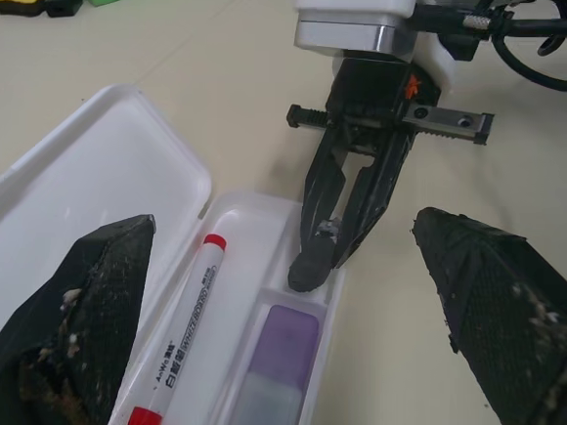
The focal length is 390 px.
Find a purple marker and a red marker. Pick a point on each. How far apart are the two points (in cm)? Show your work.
Purple marker: pixel (275, 385), depth ~ 18.4 cm
Red marker: pixel (166, 370), depth ~ 18.6 cm
Gap in the image plane ~ 5.3 cm
Depth gap = 18.6 - 18.4 = 0.2 cm
Total distance = sqrt(gap in the image plane**2 + depth gap**2) = sqrt(5.3**2 + 0.2**2) = 5.3 cm
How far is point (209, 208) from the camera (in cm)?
25.6
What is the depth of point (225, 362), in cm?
19.4
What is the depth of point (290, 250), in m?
0.24
